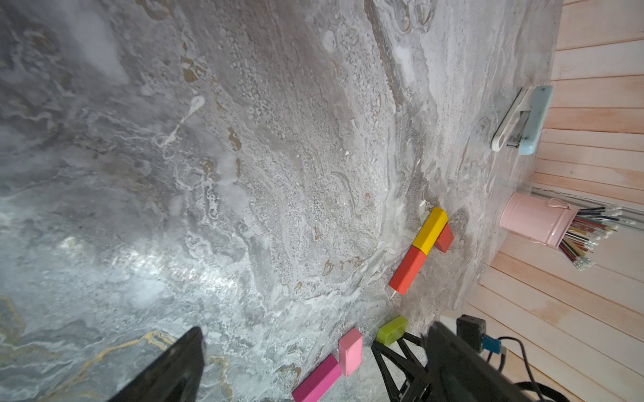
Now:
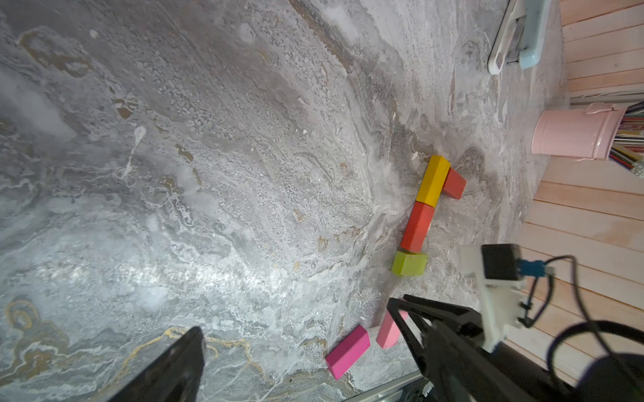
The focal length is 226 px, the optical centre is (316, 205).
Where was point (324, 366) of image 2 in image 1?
[291, 397]
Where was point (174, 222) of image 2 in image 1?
[198, 211]
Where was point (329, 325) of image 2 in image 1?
[308, 353]
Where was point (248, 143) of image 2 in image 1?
[296, 148]
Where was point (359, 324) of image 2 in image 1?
[334, 356]
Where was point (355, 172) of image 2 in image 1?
[374, 204]
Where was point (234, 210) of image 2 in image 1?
[261, 213]
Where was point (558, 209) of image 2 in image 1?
[508, 279]
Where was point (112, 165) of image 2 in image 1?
[155, 129]
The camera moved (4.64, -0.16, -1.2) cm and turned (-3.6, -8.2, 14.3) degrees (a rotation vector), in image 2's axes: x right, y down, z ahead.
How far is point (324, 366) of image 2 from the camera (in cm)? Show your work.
Match in image 1: (291, 397)
Lens distortion: small, but non-square pixels can throw off triangulation
Depth ≈ 27.4 cm
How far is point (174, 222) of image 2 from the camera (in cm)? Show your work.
Match in image 1: (198, 211)
Lens distortion: small
Corrected for the turn = (198, 211) rotated by (3.6, 8.2, -14.3) degrees = (240, 220)
Parallax in x = 240 - 174 = 66 px
Pixels from centre = 240 - 316 = -76 px
Depth = (focal length · move right - pixels from centre · move ahead) / parallax = (226 · 4.64 - (-76) · (-1.2)) / 66 = (1048.64 - 91.2) / 66 = 957.44 / 66 = 14.5 cm
